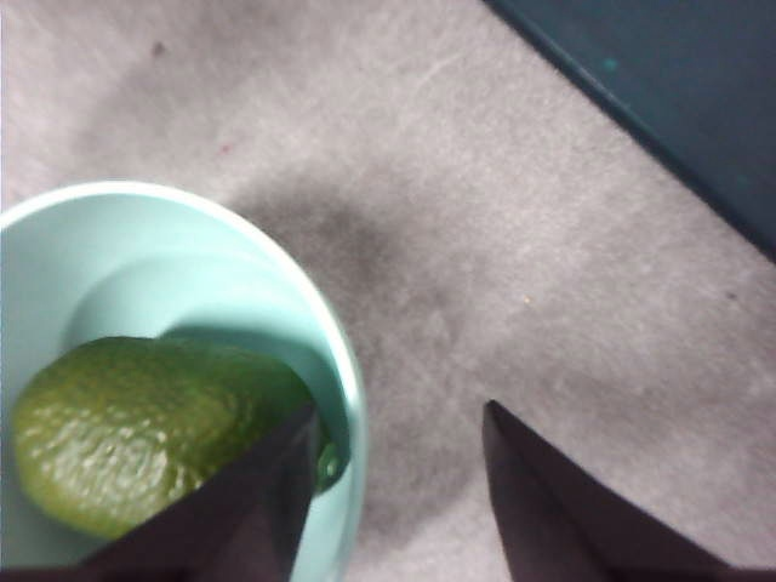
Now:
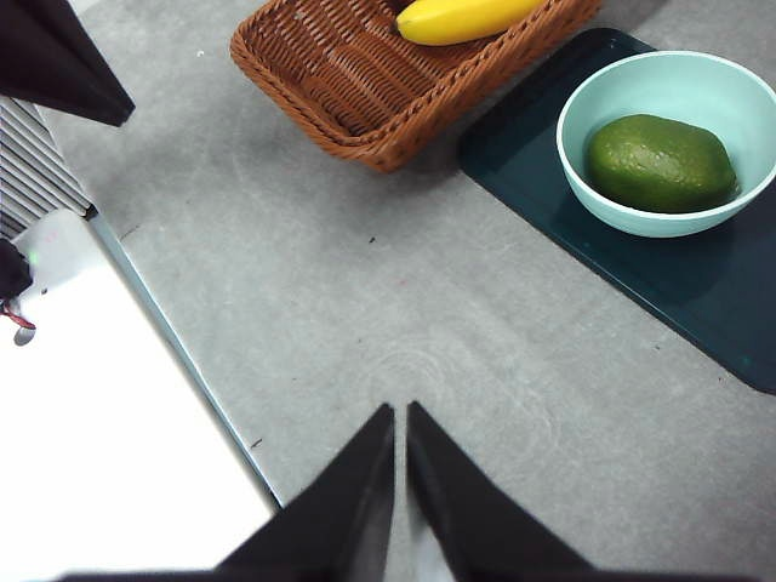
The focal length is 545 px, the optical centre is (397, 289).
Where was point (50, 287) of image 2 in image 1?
out of view
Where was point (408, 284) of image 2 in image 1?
[235, 155]
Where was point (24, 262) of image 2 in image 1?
out of view
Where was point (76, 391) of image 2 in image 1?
out of view
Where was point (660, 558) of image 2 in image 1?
out of view
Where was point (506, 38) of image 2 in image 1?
out of view
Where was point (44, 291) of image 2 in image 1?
out of view
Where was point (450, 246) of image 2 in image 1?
[318, 65]
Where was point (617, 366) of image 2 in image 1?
[649, 336]
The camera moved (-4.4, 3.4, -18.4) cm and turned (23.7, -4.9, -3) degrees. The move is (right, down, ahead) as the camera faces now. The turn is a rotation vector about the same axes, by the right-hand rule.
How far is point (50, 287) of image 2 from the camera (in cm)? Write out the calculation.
Match in image 1: out of view, so can't triangulate
Depth ≈ 44.3 cm
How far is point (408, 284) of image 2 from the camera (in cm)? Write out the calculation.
Match in image 1: (235, 155)
Lens distortion: small
Without the rotation = (235, 155) rotated by (-23.7, 4.9, 3) degrees = (288, 378)
Disparity in x = 288 - 408 = -120 px
Pixels from centre = 288 - 397 = -109 px
Depth = (focal length * move right - pixels from centre * move ahead) / disparity = (545 * (-4.4) - (-109) * (-18.4)) / (-120) = (-2398 - 2005.6) / (-120) = -4403.6 / (-120) = 36.7 cm
